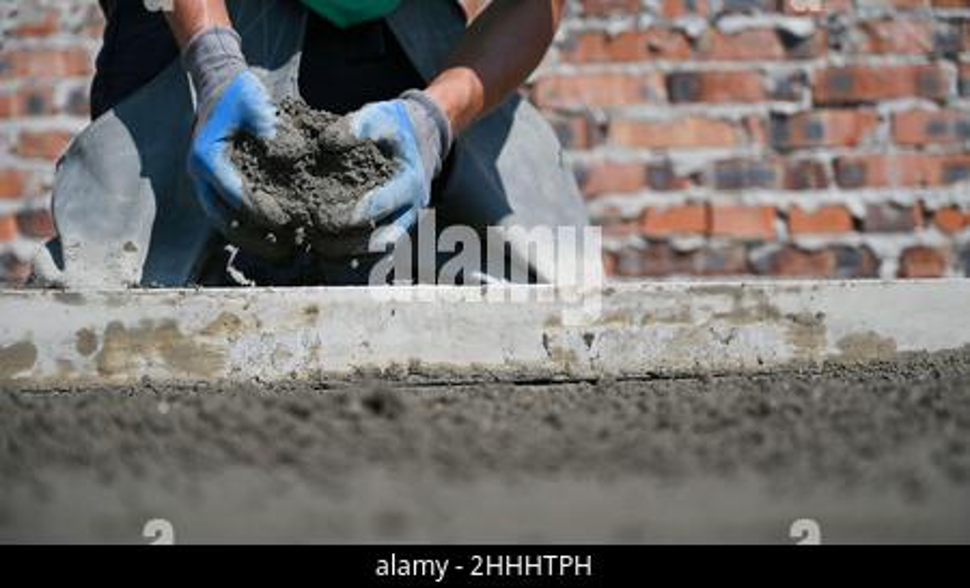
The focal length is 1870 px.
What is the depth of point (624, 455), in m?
1.715
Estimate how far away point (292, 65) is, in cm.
221.9
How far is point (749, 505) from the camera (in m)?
1.696
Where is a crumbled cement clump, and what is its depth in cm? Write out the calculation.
Location: (305, 184)
Opposite edges: (251, 250), (348, 130)
Apparent span = sqrt((348 - 251)^2 + (250 - 130)^2) = 154 px
True span ≈ 16.4 cm
Depth = focal length * true span / apparent span = 1870 * 16.4 / 154 = 199.1 cm
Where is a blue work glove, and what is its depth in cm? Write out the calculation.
Location: (223, 119)
Opposite edges: (223, 229), (225, 29)
Apparent span = sqrt((225 - 223)^2 + (229 - 29)^2) = 200 px
True span ≈ 21.5 cm
Depth = focal length * true span / apparent span = 1870 * 21.5 / 200 = 201.0 cm
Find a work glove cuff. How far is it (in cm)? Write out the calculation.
Location: (430, 130)
Opposite edges: (419, 91), (440, 171)
Apparent span = sqrt((440 - 419)^2 + (171 - 91)^2) = 83 px
True span ≈ 9.2 cm
Depth = focal length * true span / apparent span = 1870 * 9.2 / 83 = 207.3 cm
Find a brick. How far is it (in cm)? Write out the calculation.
Location: (878, 82)
Opposite edges: (813, 87), (945, 80)
Apparent span = sqrt((945 - 813)^2 + (87 - 80)^2) = 132 px
True span ≈ 21.9 cm
Depth = focal length * true span / apparent span = 1870 * 21.9 / 132 = 310.2 cm
